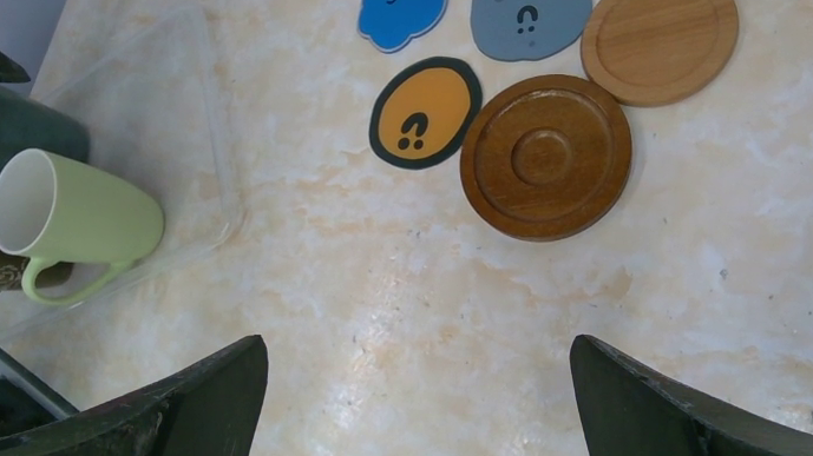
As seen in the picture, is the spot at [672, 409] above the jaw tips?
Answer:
no
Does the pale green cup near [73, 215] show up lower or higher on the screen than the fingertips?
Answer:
higher
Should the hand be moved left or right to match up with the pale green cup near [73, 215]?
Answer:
left
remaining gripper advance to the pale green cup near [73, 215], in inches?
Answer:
7.9 inches
